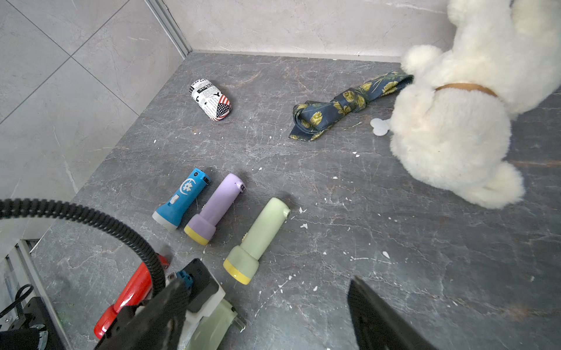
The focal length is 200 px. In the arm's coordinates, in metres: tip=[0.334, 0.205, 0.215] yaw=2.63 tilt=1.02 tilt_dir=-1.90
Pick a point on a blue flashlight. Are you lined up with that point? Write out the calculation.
Blue flashlight: at (168, 214)
Spot straight below the gripper: (314, 295)
Offset right in the picture: about -0.240 m
Offset up in the picture: about 0.117 m
Picture right, in the arm's axes = (cos(yaw), sin(yaw)) = (cos(2.63), sin(2.63)) = (-0.872, 0.490)
Picture up, in the arm's axes = (-sin(yaw), cos(yaw)) = (-0.490, -0.872)
Move = offset right * picture right + offset up * picture up = -0.240 * (-0.872, 0.490) + 0.117 * (-0.490, -0.872) = (0.152, -0.220) m
Goal = tip + move = (0.334, 0.205) + (0.152, -0.220) = (0.486, -0.015) m
Length of the move = sqrt(0.152^2 + (-0.220)^2) = 0.267 m
Lined up (within 0.02 m)? 0.267 >= 0.02, so no
